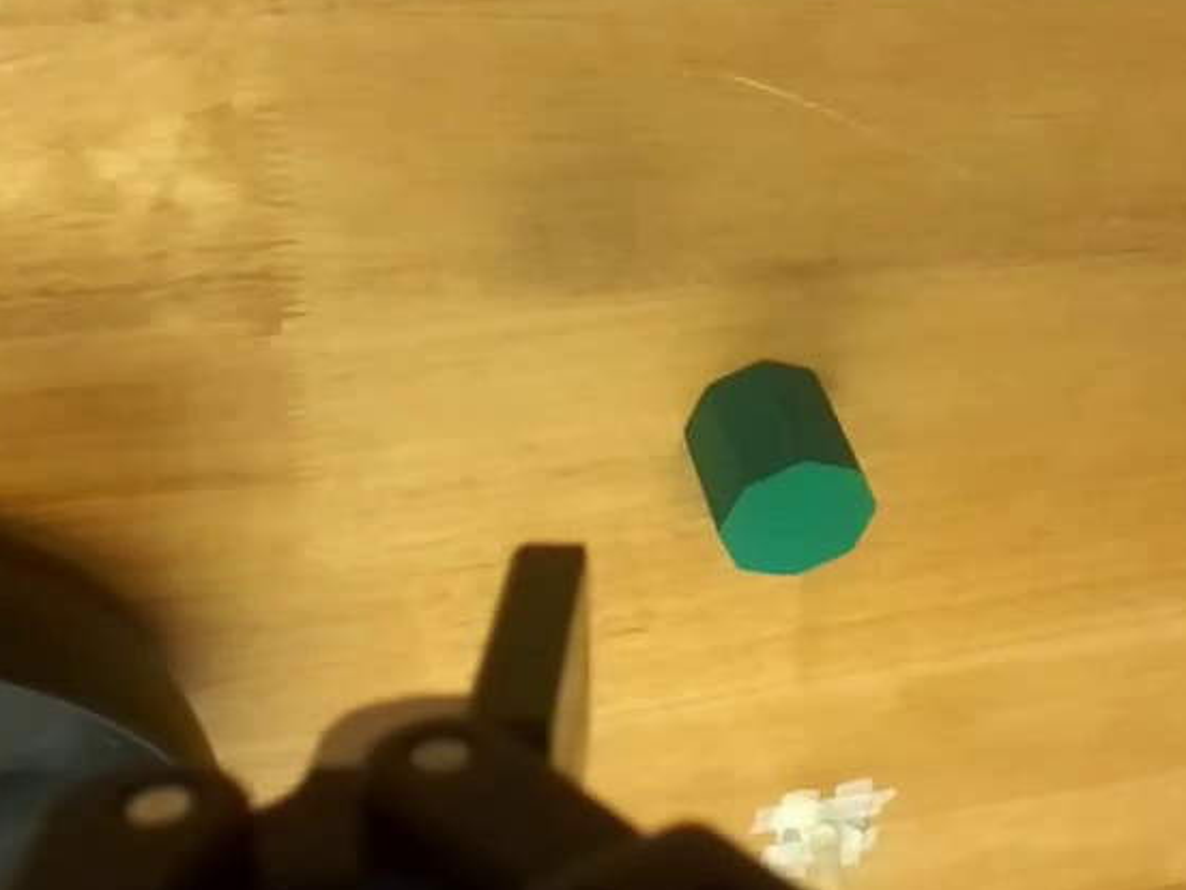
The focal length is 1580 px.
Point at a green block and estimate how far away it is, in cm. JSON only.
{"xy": [772, 454], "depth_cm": 36.8}
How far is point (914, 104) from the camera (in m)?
0.356
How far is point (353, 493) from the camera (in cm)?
38.8
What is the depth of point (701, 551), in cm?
43.3
